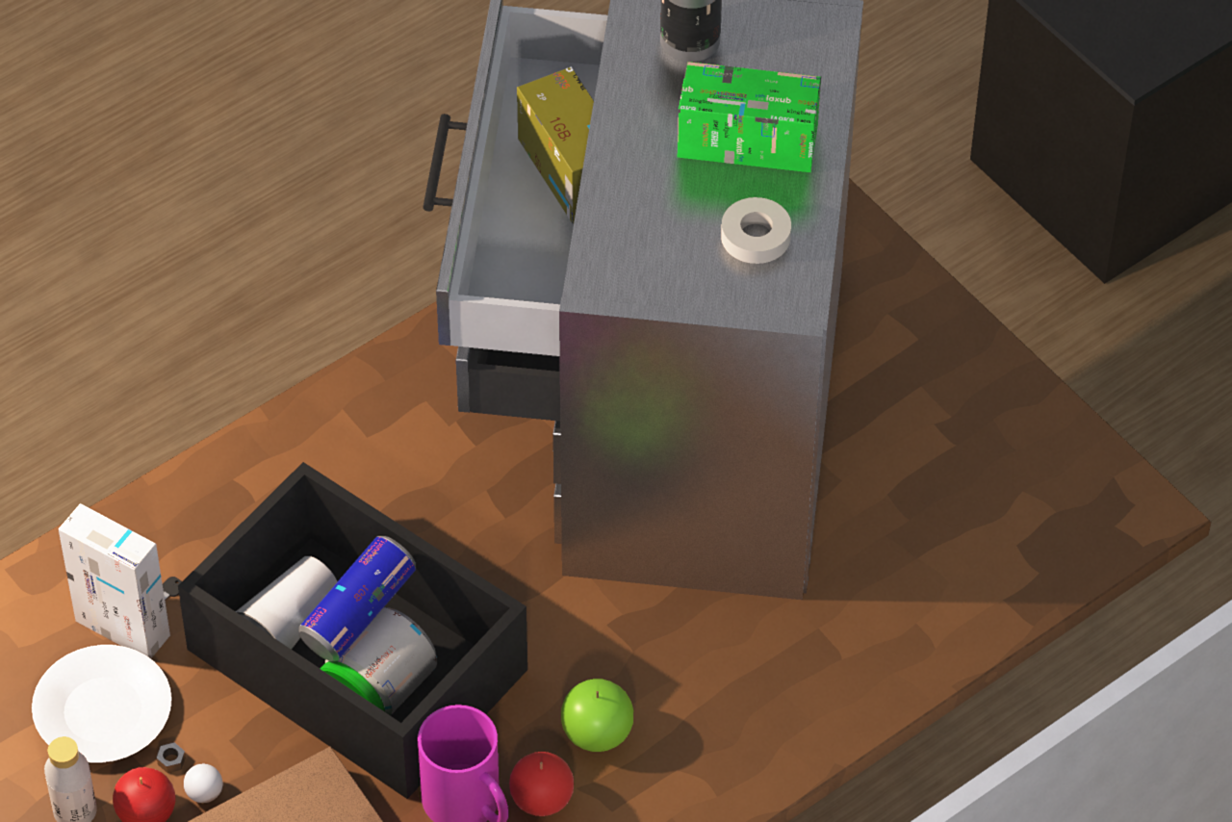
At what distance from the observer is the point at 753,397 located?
3.96 meters

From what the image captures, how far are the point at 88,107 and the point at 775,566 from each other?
172.4 centimetres

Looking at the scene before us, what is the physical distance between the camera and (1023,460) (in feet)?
14.25

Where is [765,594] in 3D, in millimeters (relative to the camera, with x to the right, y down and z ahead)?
(159, 195, 4232)

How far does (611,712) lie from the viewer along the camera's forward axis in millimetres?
4071

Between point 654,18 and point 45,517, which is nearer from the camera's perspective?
point 654,18

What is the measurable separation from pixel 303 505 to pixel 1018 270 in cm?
147.5

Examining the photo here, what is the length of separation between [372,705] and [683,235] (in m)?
0.57

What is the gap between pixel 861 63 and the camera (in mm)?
5590

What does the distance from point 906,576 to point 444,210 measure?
1.37m

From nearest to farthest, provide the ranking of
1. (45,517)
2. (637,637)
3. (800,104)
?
(800,104)
(637,637)
(45,517)

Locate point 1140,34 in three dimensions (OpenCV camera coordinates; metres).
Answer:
(0.676, -0.486, 5.126)

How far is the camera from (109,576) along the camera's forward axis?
160.94 inches

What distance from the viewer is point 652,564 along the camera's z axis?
421.3 cm

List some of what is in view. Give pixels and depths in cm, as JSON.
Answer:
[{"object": "plate", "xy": [103, 702], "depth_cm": 414.7}, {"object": "ball", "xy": [203, 783], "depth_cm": 405.0}]

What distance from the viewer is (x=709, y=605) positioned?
4.23 metres

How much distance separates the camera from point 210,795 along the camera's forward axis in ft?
13.31

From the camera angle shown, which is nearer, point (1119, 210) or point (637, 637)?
point (637, 637)
